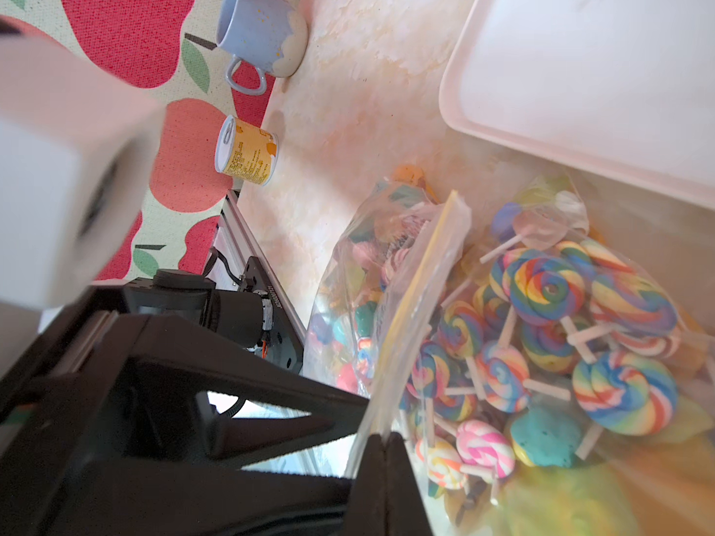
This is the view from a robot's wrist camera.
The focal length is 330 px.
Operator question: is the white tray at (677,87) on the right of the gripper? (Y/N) Y.
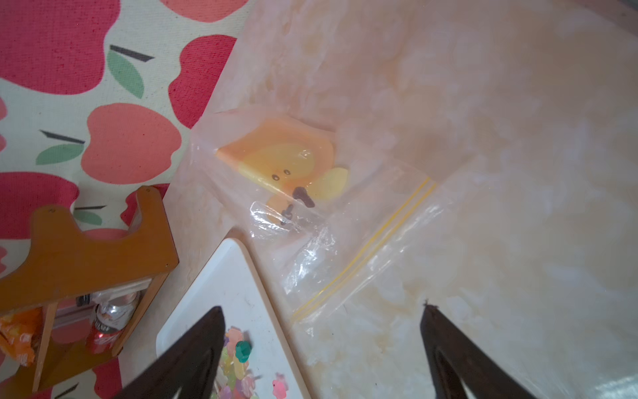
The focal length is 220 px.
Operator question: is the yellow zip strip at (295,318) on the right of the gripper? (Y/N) N.
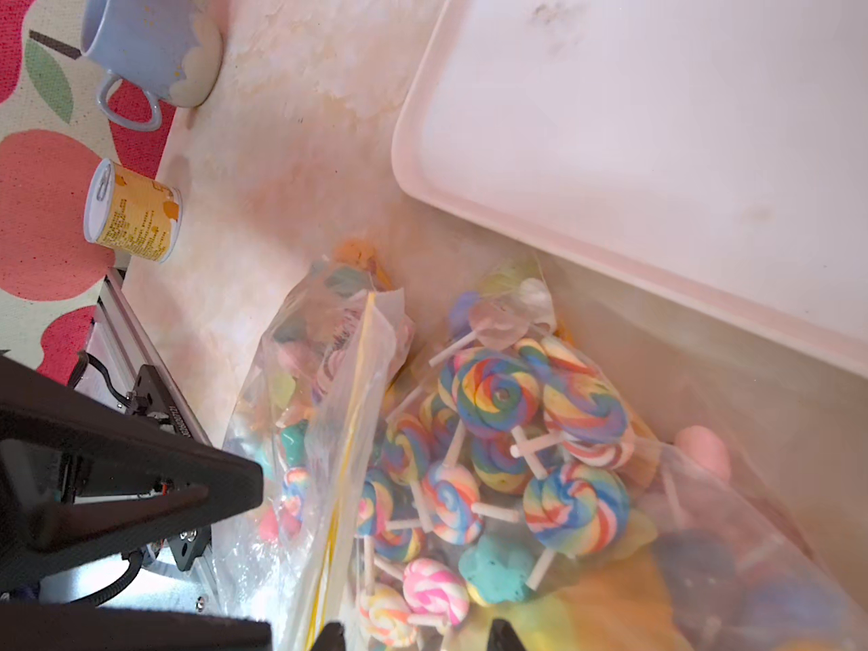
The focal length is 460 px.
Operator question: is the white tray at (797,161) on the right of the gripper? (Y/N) Y.
